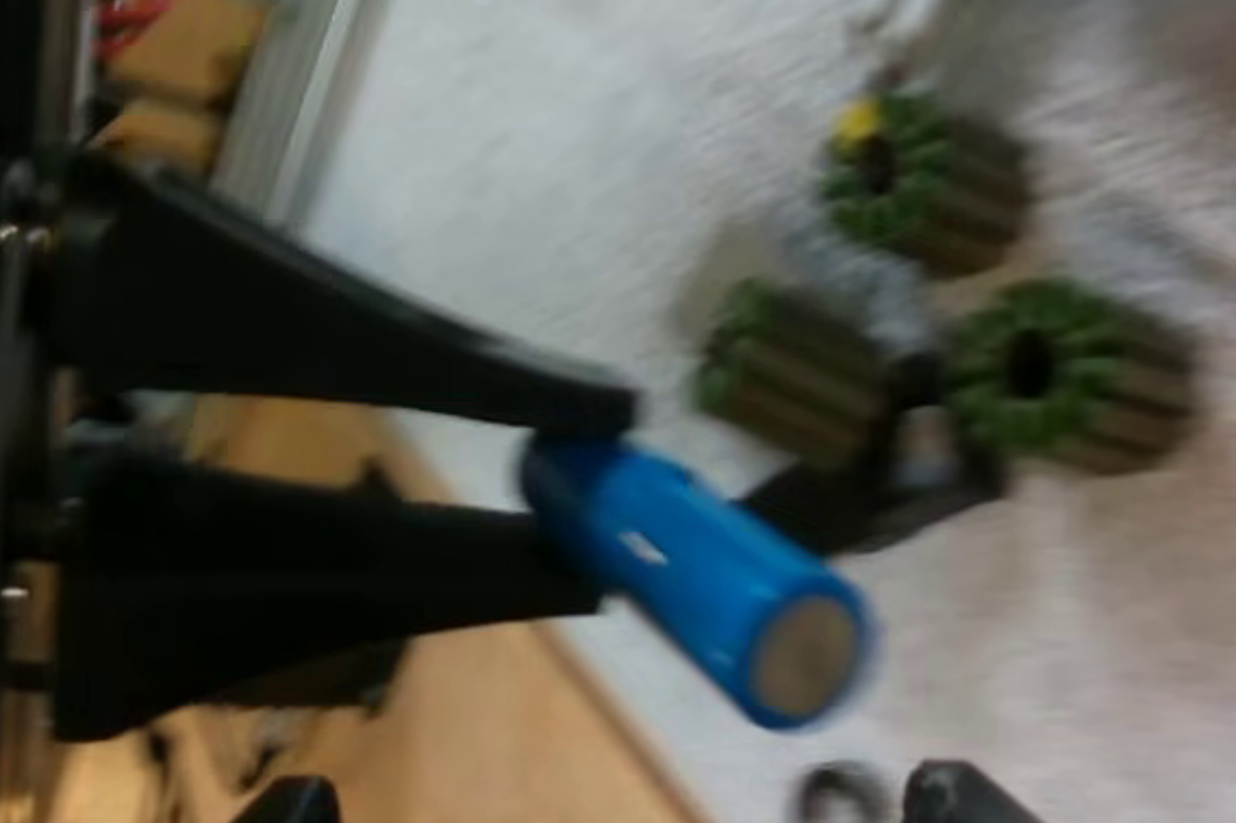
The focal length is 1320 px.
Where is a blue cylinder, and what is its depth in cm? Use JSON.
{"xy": [770, 624], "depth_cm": 14.0}
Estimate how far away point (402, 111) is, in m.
0.59
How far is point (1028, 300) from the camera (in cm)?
29.5
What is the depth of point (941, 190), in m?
0.32
